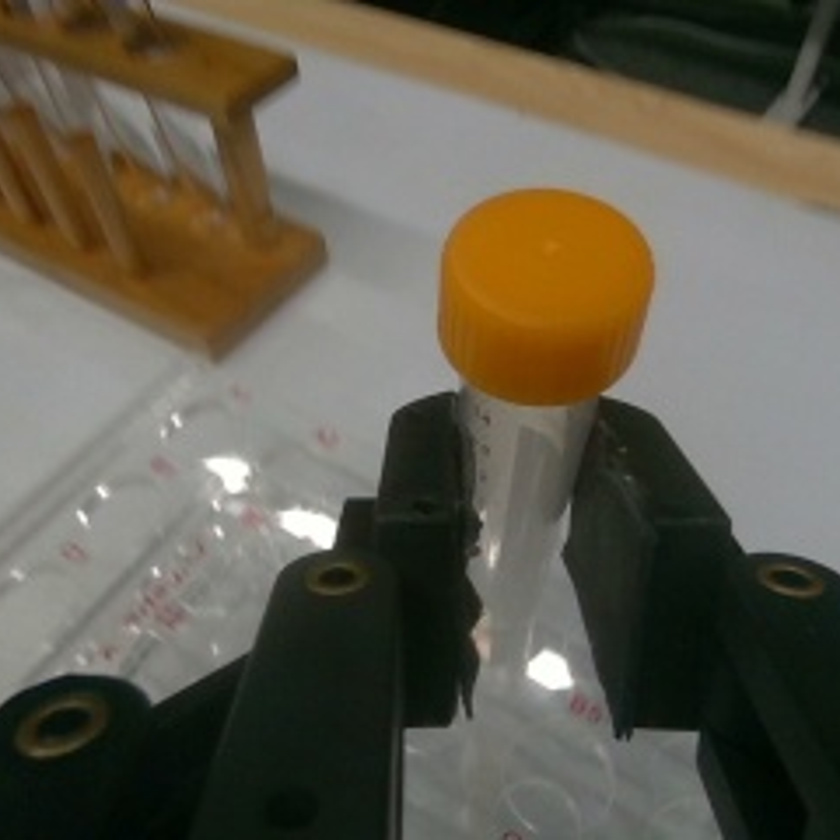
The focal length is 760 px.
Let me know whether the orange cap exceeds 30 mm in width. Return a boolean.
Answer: false
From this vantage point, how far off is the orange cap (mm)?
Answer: 59 mm
